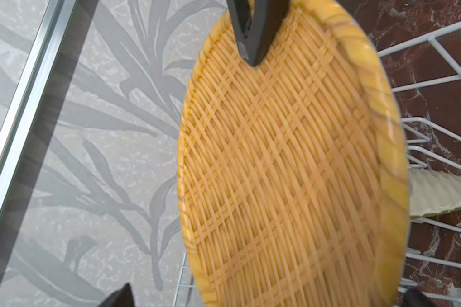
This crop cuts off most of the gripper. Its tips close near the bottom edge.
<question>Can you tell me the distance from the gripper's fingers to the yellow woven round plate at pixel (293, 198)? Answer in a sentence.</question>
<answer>The distance from the fingertips to the yellow woven round plate at pixel (293, 198) is 56 mm.</answer>
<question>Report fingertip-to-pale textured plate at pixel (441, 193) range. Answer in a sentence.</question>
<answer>The distance separating the pale textured plate at pixel (441, 193) from the fingertips is 167 mm.</answer>
